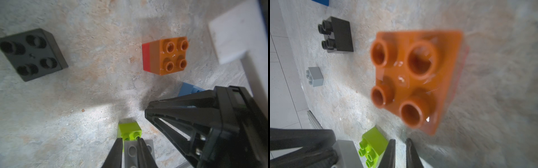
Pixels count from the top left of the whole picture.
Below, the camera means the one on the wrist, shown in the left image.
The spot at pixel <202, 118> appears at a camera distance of 8.2 cm.
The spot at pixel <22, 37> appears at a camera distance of 6.8 cm.
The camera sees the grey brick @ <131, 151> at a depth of 8.7 cm.
